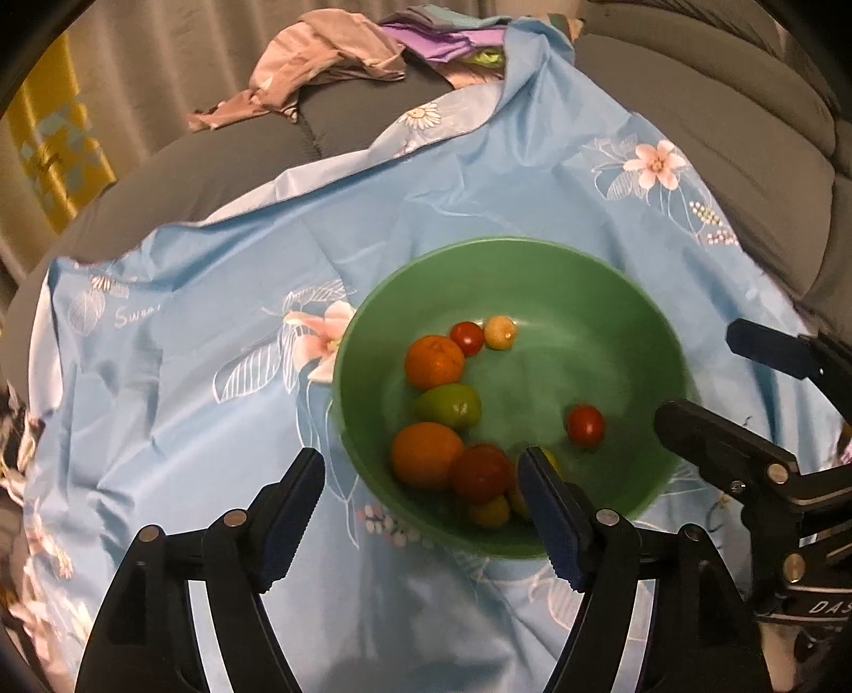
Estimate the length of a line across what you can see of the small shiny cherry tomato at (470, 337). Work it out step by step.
True size ≈ 2.6 cm
Opposite edges: (458, 323), (480, 349)
Size in pixels = √((480 − 458)² + (349 − 323)²) = 34 px
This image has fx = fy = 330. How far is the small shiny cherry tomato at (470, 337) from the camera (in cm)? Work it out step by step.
Distance = focal length × true size / size in pixels = 330 × 2.6 / 34 = 25.2 cm
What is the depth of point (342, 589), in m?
0.170
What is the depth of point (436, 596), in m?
0.147
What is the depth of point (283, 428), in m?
0.242
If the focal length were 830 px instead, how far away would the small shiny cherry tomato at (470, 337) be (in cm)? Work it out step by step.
Distance = focal length × true size / size in pixels = 830 × 2.6 / 34 = 63.5 cm
